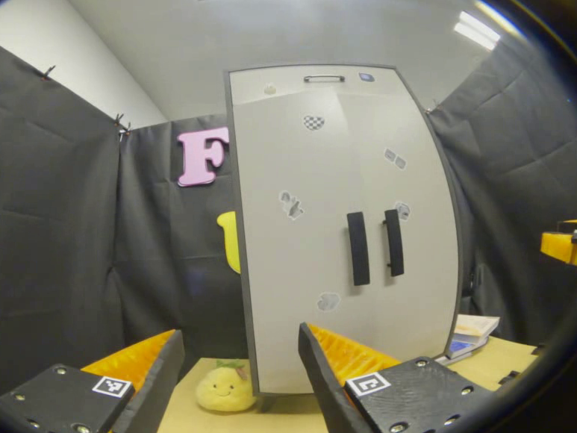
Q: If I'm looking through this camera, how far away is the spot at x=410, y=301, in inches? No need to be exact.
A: roughly 19 inches
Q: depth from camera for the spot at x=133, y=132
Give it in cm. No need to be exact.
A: roughly 109 centimeters
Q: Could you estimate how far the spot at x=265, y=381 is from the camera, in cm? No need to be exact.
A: roughly 44 centimeters
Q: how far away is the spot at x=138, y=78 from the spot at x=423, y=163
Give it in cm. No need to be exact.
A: roughly 296 centimeters
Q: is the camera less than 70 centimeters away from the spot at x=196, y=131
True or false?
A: false
